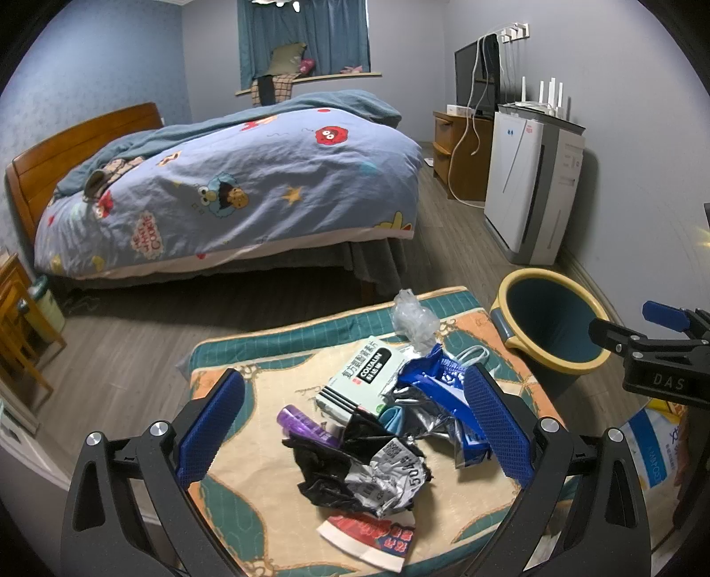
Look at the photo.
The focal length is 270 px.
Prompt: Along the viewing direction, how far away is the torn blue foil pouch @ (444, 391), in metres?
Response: 0.264 m

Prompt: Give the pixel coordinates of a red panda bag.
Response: Not found

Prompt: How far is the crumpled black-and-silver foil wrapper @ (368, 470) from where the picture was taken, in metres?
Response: 0.207 m

